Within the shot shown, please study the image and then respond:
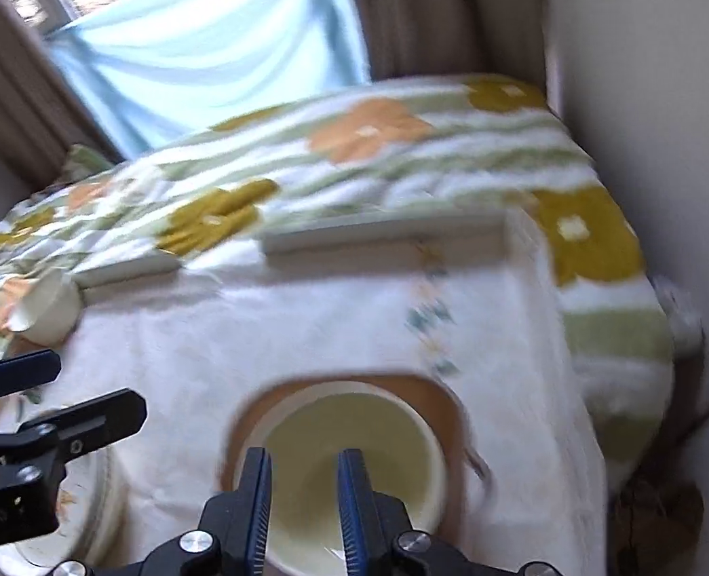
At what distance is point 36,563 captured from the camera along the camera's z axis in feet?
0.591

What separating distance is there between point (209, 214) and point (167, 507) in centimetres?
68.4

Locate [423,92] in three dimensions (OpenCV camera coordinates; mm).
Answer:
(181, -488, 949)

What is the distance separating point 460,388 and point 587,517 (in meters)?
0.126

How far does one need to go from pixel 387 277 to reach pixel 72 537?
328 millimetres

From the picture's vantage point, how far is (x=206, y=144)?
3.492 ft

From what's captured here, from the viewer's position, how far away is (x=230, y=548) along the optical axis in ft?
0.214

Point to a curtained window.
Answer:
(199, 43)

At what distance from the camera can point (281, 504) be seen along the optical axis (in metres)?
0.217

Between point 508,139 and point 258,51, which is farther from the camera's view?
point 258,51

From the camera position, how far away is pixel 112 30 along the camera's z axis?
1106 mm

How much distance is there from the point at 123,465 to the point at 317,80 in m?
1.354

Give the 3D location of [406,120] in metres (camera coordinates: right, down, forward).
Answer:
(0.124, -0.384, 0.896)

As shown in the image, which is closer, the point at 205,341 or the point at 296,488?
the point at 296,488

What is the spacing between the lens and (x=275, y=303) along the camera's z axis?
0.373m

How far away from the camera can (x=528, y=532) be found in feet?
0.648

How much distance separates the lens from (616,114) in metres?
0.717

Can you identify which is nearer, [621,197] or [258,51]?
[621,197]
